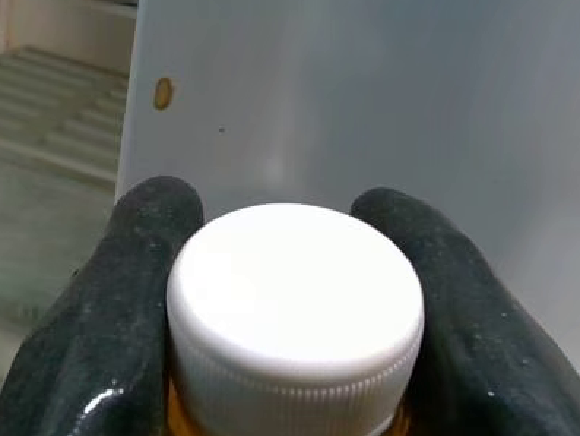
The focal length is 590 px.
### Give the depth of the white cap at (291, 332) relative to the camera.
6 cm

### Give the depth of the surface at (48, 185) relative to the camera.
55 cm

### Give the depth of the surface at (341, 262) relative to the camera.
7 cm

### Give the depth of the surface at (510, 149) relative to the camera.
22 cm

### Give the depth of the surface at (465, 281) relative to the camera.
7 cm

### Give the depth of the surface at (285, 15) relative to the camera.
25 cm

